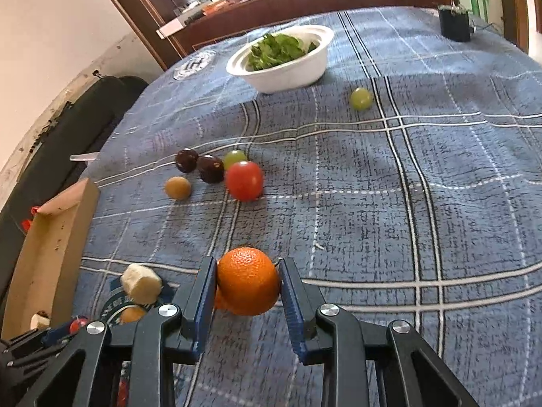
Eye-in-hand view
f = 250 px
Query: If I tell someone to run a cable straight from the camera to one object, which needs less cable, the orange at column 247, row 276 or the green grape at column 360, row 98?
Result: the orange
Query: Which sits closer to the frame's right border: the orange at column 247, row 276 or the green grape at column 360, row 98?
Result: the green grape
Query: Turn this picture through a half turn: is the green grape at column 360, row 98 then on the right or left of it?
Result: left
